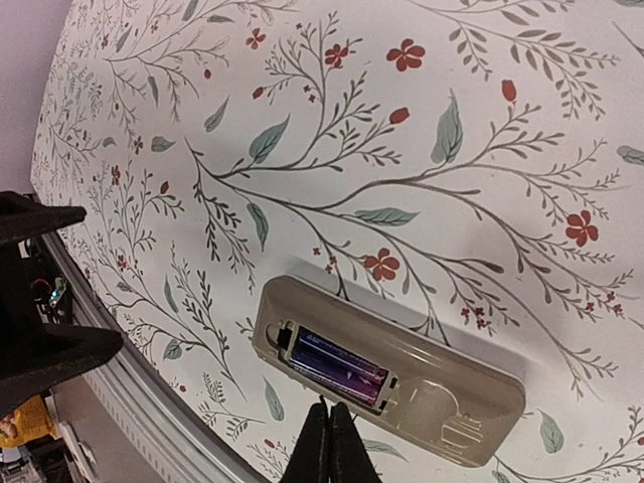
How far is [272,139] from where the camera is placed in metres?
0.175

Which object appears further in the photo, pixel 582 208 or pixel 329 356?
pixel 329 356

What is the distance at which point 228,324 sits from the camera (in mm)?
203

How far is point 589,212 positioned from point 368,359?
108 mm

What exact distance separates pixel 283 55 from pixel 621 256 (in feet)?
0.615

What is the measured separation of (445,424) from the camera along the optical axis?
0.120 meters

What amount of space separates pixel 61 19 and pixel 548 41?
645 mm

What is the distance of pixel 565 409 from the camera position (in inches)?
4.46

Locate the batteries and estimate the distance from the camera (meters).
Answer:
(337, 365), 0.143 meters

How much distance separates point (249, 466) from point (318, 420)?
0.200 meters

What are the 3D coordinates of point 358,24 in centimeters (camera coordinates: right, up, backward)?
(1.7, 10.5, -14.5)

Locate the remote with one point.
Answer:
(403, 367)

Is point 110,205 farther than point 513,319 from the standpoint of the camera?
Yes

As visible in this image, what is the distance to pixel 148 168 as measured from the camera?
0.767 ft

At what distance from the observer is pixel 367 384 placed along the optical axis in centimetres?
13.7

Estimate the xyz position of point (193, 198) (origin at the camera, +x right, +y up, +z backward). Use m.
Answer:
(-0.083, 0.026, -0.209)

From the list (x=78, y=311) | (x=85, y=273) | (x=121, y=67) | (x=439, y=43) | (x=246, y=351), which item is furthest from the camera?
(x=78, y=311)

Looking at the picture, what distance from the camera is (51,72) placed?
14.77 inches

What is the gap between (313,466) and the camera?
6.1 cm
